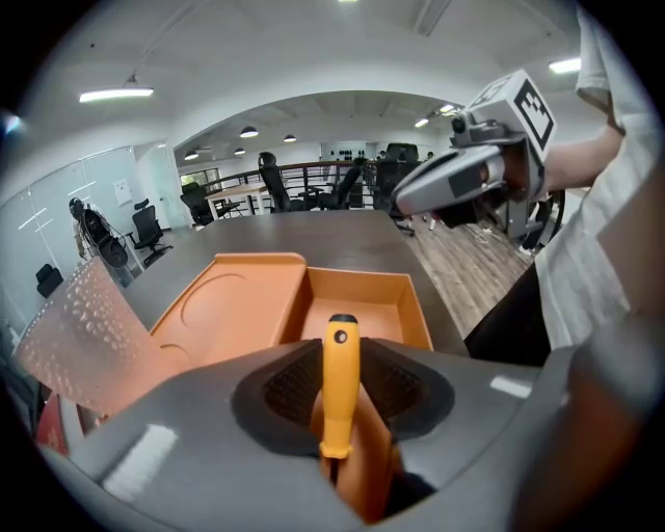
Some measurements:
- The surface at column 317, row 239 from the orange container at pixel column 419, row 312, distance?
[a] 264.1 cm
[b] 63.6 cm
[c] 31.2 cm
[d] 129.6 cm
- [c] 31.2 cm
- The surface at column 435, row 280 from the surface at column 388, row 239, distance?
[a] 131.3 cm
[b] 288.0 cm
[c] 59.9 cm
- [a] 131.3 cm
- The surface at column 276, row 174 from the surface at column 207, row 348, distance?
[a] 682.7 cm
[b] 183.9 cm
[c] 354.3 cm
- [b] 183.9 cm
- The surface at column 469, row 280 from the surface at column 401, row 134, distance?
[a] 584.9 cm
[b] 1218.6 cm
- [a] 584.9 cm
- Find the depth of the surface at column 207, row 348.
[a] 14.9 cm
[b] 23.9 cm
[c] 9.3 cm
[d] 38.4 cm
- [c] 9.3 cm
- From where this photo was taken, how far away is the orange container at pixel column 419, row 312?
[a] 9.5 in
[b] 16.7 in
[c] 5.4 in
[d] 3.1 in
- [c] 5.4 in
